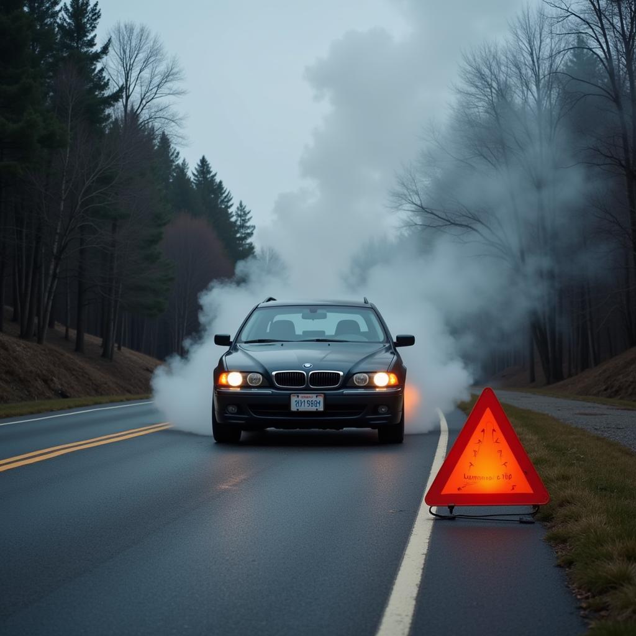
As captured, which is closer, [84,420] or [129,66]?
[84,420]

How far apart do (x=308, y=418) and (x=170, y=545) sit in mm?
5140

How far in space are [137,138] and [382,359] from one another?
96.7 feet

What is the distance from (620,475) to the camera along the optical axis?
8477 millimetres

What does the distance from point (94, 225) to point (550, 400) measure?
22.6 metres

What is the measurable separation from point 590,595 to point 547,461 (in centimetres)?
514

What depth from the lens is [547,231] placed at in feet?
141

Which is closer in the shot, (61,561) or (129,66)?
(61,561)

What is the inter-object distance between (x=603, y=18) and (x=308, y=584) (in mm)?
31040

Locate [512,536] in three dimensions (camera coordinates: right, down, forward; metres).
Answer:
(1.26, 1.42, 6.30)

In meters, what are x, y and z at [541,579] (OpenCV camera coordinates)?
(1.17, 1.36, 5.06)

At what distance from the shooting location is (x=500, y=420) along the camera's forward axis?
276 inches

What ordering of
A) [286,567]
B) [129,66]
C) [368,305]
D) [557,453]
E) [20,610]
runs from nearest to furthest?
[20,610], [286,567], [557,453], [368,305], [129,66]

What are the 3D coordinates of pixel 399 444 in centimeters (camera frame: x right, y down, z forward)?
(98, 152, 1167)

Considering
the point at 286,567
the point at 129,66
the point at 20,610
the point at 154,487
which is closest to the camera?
the point at 20,610

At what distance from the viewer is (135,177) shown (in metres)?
42.3

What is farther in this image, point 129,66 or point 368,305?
point 129,66

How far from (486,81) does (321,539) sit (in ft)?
125

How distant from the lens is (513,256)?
1681 inches

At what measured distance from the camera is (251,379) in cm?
1106

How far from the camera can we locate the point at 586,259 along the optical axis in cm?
4662

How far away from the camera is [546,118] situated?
40.8 meters

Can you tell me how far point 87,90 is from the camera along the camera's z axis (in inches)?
1759
